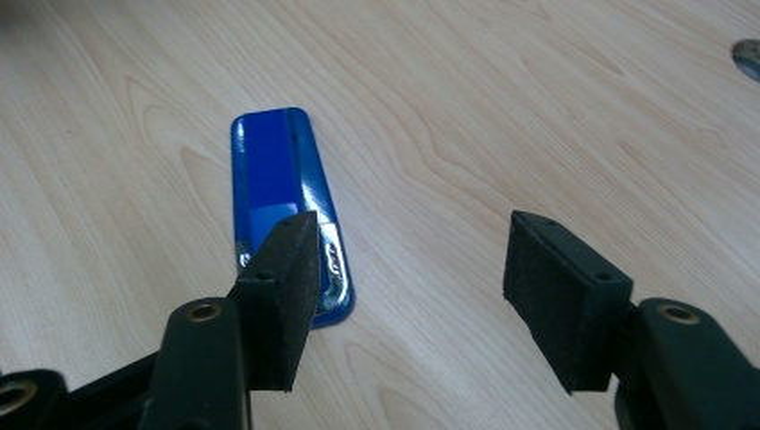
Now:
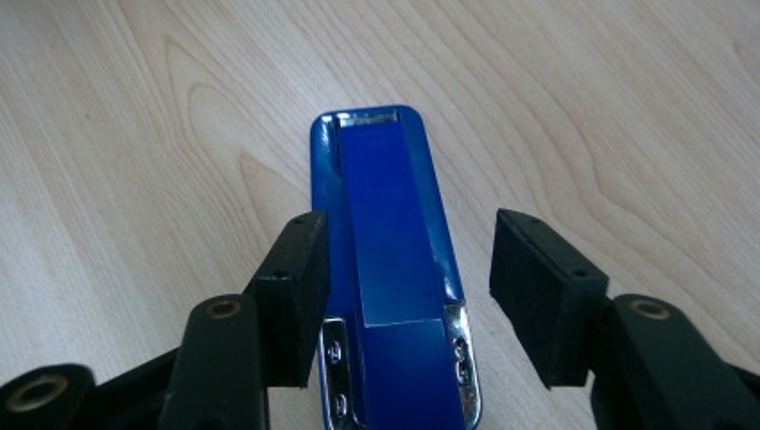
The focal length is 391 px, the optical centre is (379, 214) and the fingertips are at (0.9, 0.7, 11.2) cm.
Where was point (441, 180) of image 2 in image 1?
[324, 154]
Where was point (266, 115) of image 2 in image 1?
[200, 122]
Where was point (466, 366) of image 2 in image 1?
[336, 261]
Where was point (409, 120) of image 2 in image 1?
[298, 116]
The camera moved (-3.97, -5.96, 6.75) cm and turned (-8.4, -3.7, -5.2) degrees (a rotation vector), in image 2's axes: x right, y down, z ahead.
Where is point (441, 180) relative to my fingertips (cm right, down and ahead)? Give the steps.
Same point in image 1: (324, 154)
Lens distortion: small
With the camera's turn undone = (324, 154) rotated by (8.4, 3.7, 5.2) degrees = (357, 90)
Parallax in y = 90 - 180 = -90 px
Pixels from centre = 90 - 214 = -124 px
Depth = (focal length × move down - pixels from centre × move ahead) / parallax = (391 × (-5.96) - (-124) × 6.75) / (-90) = (-2330.36 - (-837)) / (-90) = -1493.36 / (-90) = 16.6 cm
Right of the camera = (x - centre x) × depth / focal length = (441 - 379) × 16.6 / 391 = 2.6 cm
Down from the camera = (y - centre y) × depth / focal length = (180 - 214) × 16.6 / 391 = -1.4 cm
From the fingertips = (right, down, depth) - fingertips = (2.6, -1.4, 16.6) - (0.9, 0.7, 11.2) = (1.7, -2.1, 5.4) cm
Between the fingers? no
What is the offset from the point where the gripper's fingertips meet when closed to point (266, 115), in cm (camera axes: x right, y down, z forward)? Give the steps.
Same point in image 1: (200, 122)
Lens distortion: small
With the camera's turn undone = (200, 122) rotated by (8.4, 3.7, 5.2) degrees = (234, 47)
Parallax in y = 47 - 115 = -68 px
Pixels from centre = 47 - 214 = -167 px
Depth = (focal length × move down - pixels from centre × move ahead) / parallax = (391 × (-5.96) - (-167) × 6.75) / (-68) = (-2330.36 - (-1127.25)) / (-68) = -1203.11 / (-68) = 17.7 cm
Right of the camera = (x - centre x) × depth / focal length = (266 - 379) × 17.7 / 391 = -5.1 cm
Down from the camera = (y - centre y) × depth / focal length = (115 - 214) × 17.7 / 391 = -4.5 cm
From the fingertips = (right, down, depth) - fingertips = (-5.1, -4.5, 17.7) - (0.9, 0.7, 11.2) = (-6.0, -5.2, 6.5) cm
Between the fingers? no
